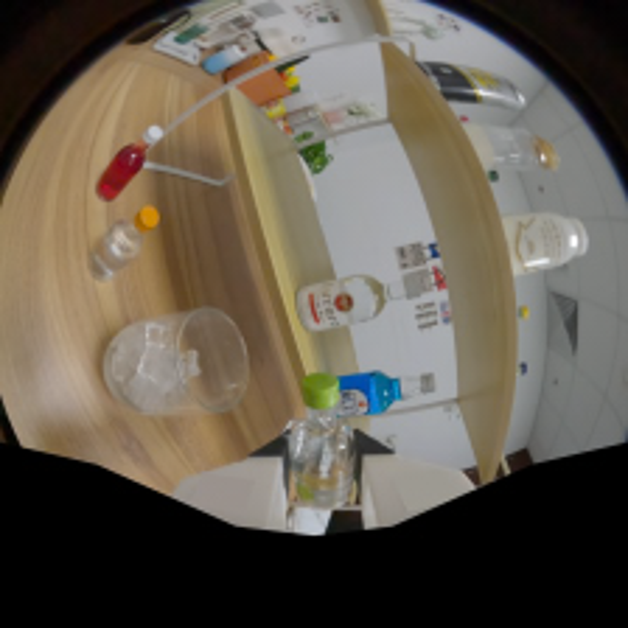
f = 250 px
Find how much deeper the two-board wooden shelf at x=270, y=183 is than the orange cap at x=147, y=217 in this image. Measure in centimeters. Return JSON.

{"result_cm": 6.4}

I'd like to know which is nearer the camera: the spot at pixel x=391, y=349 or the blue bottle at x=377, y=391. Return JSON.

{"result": "blue bottle at x=377, y=391"}

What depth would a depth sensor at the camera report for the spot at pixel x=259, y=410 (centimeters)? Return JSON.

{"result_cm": 37.2}

